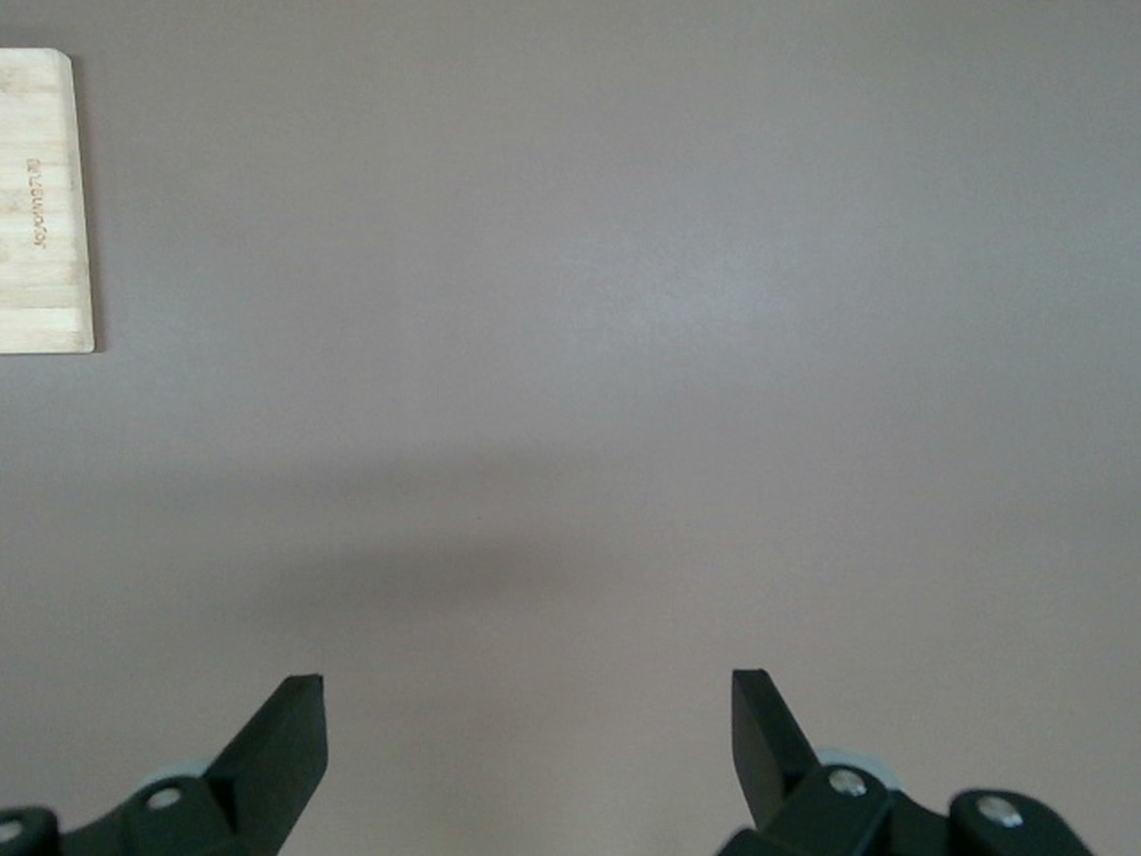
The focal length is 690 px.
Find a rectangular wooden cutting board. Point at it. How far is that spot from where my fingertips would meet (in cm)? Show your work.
Where the fingertips would meet: pixel (529, 682), depth: about 16.4 cm
Rectangular wooden cutting board: pixel (45, 280), depth: about 55.8 cm
Ahead = object depth - fingertip depth = 55.8 - 16.4 = 39.4 cm
Right of the fingertips: about -42.2 cm
Down from the fingertips: about -18.2 cm
Distance = sqrt(ahead^2 + right^2 + down^2) = sqrt(39.4^2 + (-42.2)^2 + (-18.2)^2) = 60.5 cm
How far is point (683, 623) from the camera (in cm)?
59.9
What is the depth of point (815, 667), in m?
0.603
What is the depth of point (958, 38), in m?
0.552
